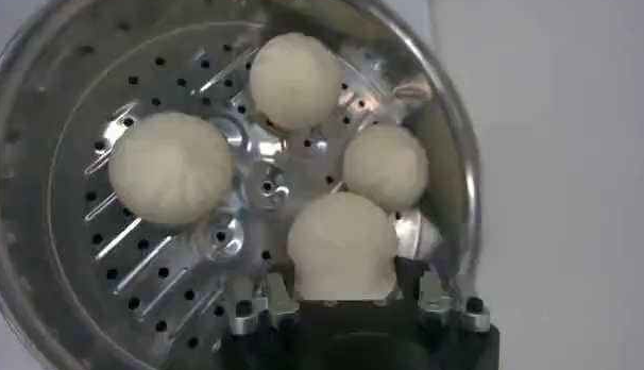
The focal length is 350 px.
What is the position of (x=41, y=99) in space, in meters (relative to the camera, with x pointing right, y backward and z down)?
(-0.160, -0.204, -0.049)

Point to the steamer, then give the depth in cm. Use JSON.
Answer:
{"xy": [51, 145], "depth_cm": 22.2}

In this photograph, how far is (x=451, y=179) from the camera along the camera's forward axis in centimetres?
26.6

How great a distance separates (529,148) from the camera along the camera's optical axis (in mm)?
410

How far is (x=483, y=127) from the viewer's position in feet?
1.562

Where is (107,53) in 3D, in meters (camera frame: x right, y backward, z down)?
(-0.146, -0.243, -0.089)

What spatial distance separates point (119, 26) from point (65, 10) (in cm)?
4.9

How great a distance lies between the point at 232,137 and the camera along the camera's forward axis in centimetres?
27.5

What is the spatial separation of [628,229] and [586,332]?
11.0cm

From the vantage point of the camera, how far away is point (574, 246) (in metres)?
0.357

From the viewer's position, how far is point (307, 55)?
26.3 cm

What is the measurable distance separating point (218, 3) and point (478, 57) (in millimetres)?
379

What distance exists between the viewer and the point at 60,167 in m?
0.227

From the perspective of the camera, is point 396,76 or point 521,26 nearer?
point 396,76

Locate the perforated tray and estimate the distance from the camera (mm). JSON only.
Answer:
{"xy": [148, 272], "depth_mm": 235}

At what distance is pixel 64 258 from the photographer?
0.702 feet

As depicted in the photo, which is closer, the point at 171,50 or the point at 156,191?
the point at 156,191

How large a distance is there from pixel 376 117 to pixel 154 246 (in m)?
0.207

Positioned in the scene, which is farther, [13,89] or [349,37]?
[349,37]
